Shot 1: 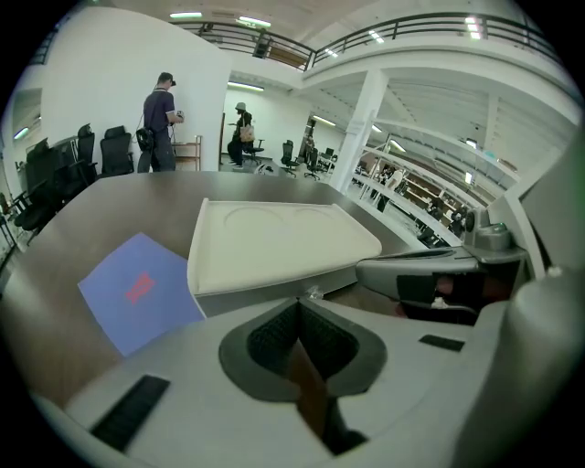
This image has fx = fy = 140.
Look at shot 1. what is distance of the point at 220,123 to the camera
roughly 167.8 centimeters
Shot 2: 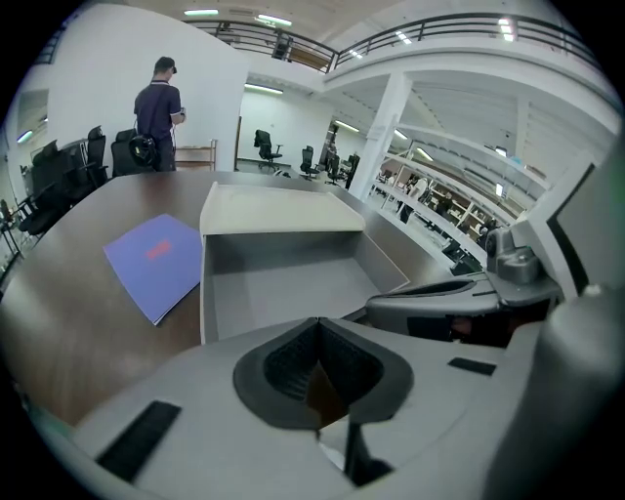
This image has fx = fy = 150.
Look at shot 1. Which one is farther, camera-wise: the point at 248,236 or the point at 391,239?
the point at 391,239
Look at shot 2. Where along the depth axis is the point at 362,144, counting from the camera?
roughly 529.9 centimeters
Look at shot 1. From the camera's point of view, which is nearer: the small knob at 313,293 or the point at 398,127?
the small knob at 313,293
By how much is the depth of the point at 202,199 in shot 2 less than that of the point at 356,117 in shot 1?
124.0 centimeters
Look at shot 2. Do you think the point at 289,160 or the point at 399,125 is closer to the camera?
the point at 399,125
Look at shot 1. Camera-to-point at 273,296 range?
roughly 13.2 centimeters
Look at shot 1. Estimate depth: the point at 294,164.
roughly 457.1 centimeters
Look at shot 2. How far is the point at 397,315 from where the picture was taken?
roughly 10.2 centimeters
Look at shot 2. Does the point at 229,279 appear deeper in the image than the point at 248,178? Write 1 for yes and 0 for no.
0
